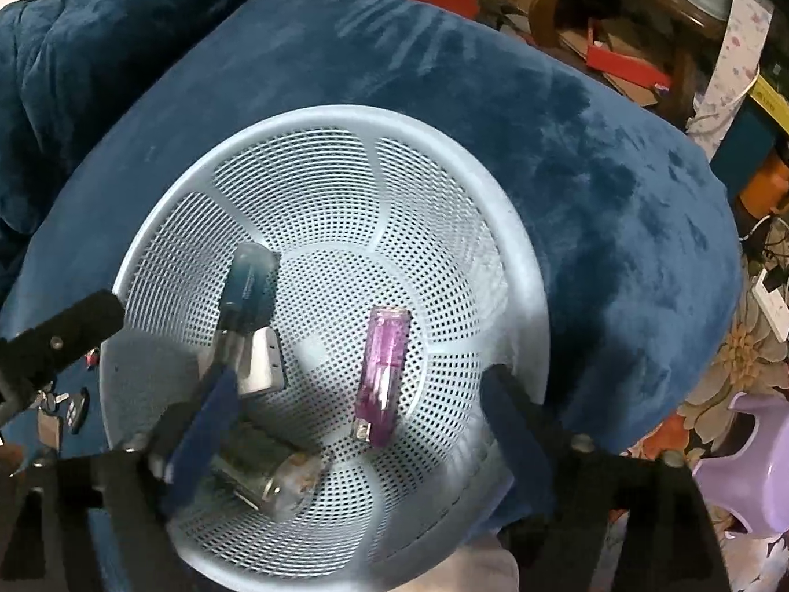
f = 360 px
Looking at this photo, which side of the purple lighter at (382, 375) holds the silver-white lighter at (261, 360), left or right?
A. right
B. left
B. left
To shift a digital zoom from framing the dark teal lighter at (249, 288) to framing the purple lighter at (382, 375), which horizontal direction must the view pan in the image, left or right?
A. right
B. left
A. right
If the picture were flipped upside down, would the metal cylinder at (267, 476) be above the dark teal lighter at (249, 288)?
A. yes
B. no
A. yes
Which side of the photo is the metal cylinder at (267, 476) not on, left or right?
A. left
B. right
B. right
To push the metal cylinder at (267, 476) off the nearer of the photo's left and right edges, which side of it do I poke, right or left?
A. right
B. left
A. right
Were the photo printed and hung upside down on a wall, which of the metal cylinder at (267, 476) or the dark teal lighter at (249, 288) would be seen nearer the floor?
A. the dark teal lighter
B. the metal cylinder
A. the dark teal lighter
